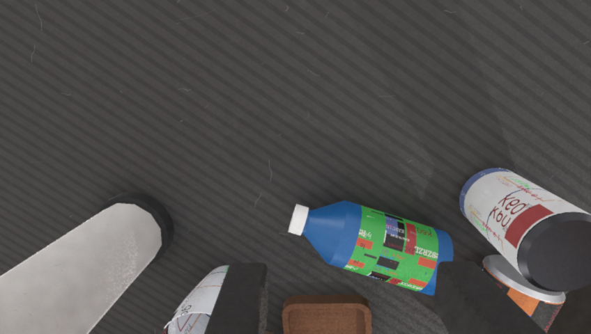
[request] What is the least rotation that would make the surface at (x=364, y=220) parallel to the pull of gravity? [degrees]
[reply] 31
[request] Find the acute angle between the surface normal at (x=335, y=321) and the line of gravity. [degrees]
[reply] 0
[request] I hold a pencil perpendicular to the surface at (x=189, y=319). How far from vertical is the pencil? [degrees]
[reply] 82
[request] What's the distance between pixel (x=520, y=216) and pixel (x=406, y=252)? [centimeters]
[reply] 9.9
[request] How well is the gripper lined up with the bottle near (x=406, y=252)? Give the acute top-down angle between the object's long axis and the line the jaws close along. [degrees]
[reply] 17
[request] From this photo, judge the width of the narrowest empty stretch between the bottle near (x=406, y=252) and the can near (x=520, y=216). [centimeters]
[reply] 2.6
